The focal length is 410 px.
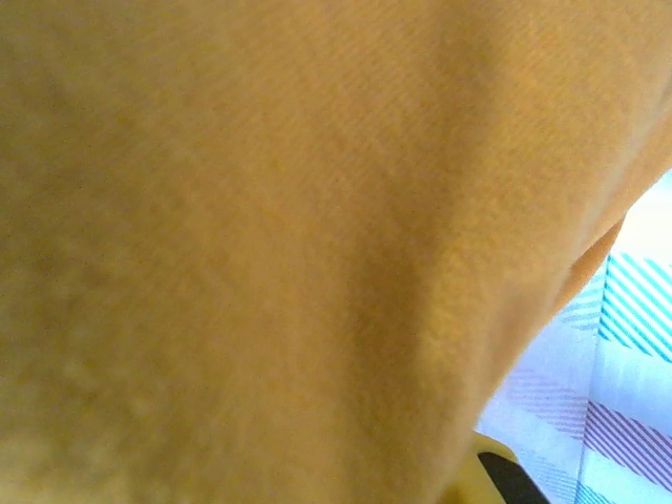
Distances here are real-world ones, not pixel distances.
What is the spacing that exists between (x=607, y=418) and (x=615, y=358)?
0.086m

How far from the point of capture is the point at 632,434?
34.5cm

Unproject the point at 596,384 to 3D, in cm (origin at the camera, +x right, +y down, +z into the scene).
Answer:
(22.0, 10.9, 33.7)

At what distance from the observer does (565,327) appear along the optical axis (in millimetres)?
248

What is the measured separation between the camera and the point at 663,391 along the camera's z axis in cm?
29.3

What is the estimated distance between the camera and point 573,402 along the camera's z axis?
32.2 centimetres

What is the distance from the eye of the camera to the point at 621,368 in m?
0.307

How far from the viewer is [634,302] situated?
0.264 meters

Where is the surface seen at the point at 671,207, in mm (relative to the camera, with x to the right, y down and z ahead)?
(178, -24, 213)

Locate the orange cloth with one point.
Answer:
(295, 232)

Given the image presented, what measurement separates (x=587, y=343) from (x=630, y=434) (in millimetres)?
127

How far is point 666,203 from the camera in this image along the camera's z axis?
0.698ft

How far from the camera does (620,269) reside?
0.838ft
